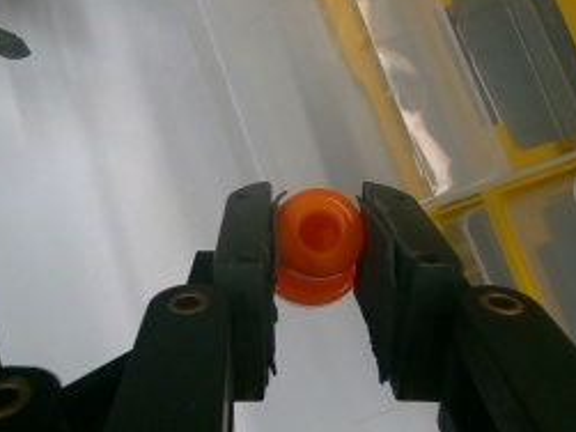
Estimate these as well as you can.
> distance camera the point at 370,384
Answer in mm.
341 millimeters.
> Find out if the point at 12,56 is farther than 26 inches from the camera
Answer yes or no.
No.
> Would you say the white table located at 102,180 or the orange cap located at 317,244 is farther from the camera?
The white table.
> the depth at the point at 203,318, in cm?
7.0 centimeters.
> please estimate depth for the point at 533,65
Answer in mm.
246 millimeters.
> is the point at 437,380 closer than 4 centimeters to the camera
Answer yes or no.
No.
